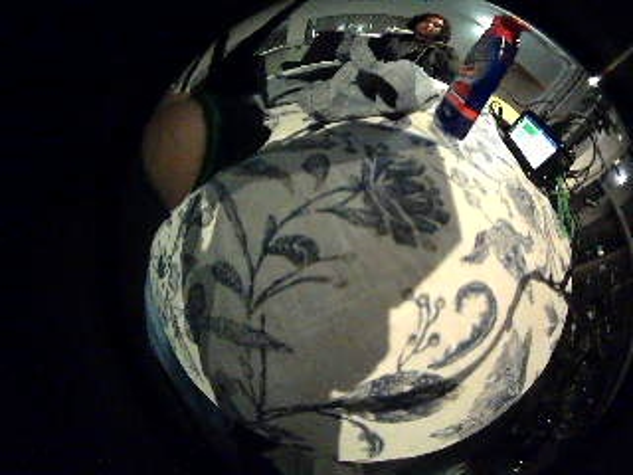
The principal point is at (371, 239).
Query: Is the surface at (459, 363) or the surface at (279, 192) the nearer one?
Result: The closer one is the surface at (459, 363).
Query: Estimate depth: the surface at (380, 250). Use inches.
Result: About 4 inches from the camera.
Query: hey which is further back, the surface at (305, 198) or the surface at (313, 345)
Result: That would be the surface at (305, 198).
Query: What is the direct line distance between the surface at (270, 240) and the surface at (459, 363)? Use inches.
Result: Approximately 6 inches.
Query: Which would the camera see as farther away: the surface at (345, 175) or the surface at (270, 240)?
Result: Probably the surface at (345, 175).
